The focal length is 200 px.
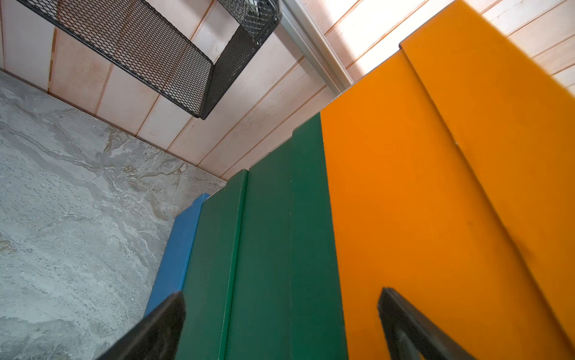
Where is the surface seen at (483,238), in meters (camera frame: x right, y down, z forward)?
(0.089, 0.023, 0.089)

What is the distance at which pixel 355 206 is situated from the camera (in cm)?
13.8

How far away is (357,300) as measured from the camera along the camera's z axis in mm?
114

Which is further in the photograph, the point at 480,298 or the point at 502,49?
the point at 502,49

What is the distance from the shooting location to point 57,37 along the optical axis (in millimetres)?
288

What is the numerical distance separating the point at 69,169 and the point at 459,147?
49.2cm

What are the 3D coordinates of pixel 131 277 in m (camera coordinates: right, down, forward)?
(-0.250, 0.144, 0.334)

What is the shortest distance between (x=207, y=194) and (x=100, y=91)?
0.253 m

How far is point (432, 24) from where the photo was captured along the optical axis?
14.3 centimetres

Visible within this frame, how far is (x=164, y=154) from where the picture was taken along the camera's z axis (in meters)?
0.452

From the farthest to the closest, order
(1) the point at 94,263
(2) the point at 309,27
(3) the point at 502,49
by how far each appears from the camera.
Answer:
(1) the point at 94,263
(2) the point at 309,27
(3) the point at 502,49

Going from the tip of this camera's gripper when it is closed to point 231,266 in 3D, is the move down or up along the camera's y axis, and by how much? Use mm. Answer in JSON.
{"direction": "down", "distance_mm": 31}

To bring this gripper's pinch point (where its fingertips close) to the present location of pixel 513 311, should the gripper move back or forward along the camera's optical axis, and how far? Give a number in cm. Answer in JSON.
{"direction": "back", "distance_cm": 1.9}

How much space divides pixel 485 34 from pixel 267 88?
0.307m

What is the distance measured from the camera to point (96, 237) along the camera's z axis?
32.0cm

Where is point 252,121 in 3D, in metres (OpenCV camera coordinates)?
(-0.065, -0.123, 0.428)

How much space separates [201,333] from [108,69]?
0.392 metres

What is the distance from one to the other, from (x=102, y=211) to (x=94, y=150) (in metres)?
0.108

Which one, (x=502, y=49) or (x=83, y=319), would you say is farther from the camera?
(x=83, y=319)

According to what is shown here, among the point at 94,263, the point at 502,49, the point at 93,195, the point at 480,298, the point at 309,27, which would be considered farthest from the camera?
the point at 93,195

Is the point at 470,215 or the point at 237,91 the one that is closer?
the point at 470,215

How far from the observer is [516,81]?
0.097 meters

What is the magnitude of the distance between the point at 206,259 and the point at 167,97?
18.1 centimetres

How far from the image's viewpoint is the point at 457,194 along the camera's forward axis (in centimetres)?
10.1

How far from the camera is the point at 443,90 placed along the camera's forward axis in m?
0.121

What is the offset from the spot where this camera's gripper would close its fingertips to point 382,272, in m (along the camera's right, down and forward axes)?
(0.055, -0.005, 0.016)

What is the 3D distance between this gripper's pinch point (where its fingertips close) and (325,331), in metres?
0.048
